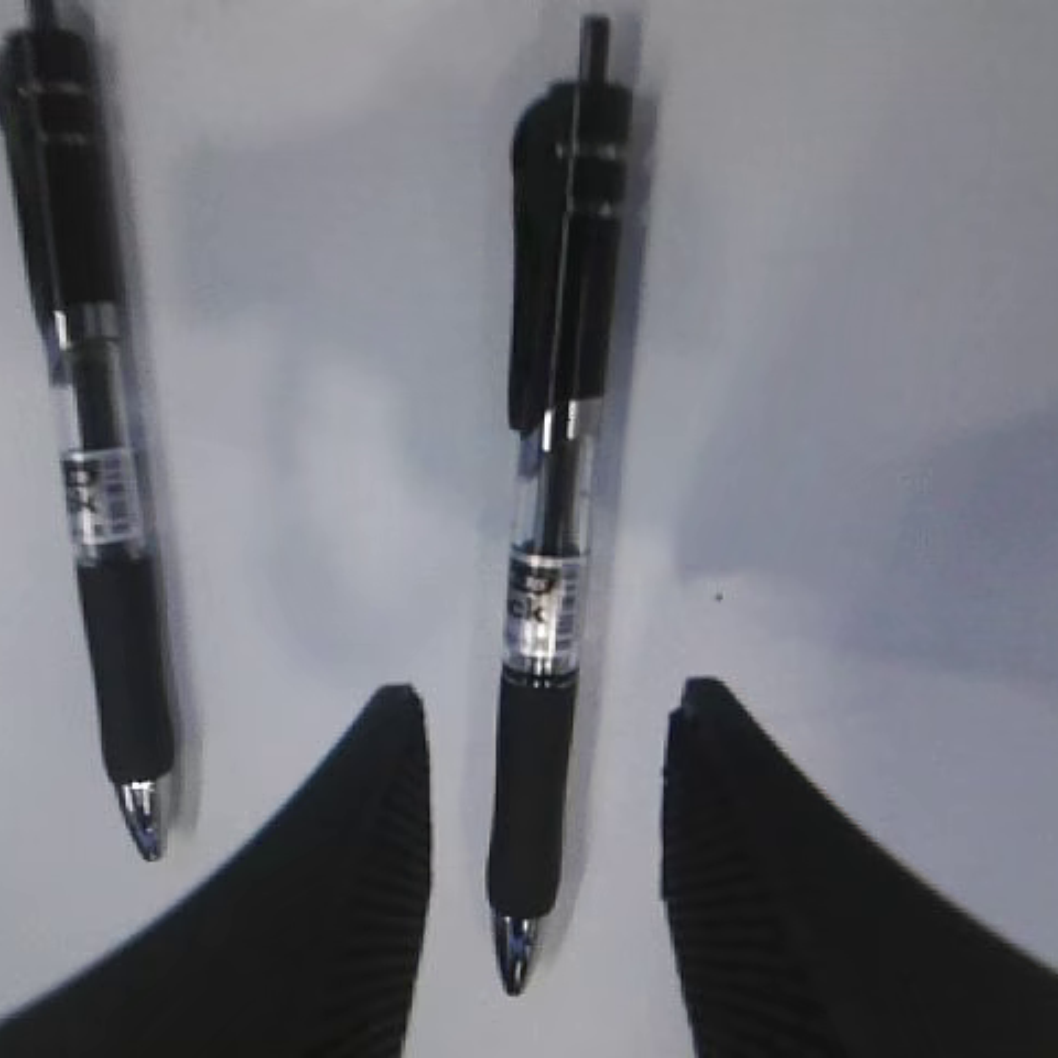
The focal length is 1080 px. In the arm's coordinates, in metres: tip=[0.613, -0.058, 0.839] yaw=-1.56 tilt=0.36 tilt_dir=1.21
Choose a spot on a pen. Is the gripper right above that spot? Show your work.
Pen: pixel (571, 137)
Going straight down, the gripper lands at: (629, 576)
Offset right in the picture ≈ -0.009 m
Offset up in the picture ≈ 0.062 m
Picture right, in the arm's axes = (cos(yaw), sin(yaw)) = (cos(-1.56), sin(-1.56)) = (0.011, -1.000)
Picture up, in the arm's axes = (-sin(yaw), cos(yaw)) = (1.000, 0.011)
Move = offset right × picture right + offset up × picture up = -0.009 × (0.011, -1.000) + 0.062 × (1.000, 0.011) = (0.062, 0.010) m
Goal = tip + move = (0.613, -0.058) + (0.062, 0.010) = (0.675, -0.048) m
Length of the move = √(0.062² + 0.010²) = 0.063 m
Lined up (within 0.02 m)? 0.063 ≥ 0.02, so no
